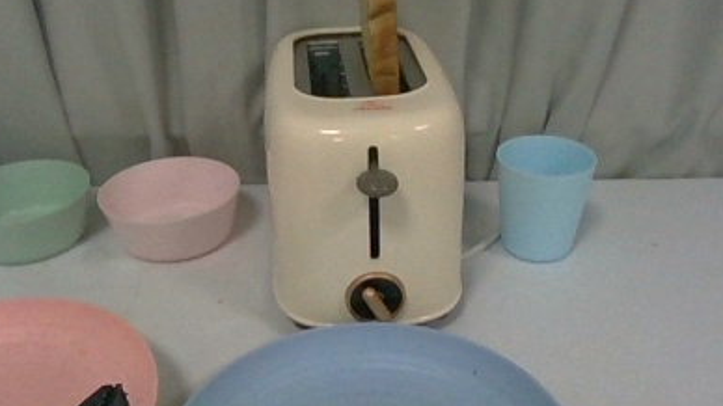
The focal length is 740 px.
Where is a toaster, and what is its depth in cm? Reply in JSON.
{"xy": [364, 166], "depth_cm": 45.0}
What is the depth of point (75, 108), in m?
0.672
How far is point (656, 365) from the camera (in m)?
0.492
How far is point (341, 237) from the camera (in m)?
0.472
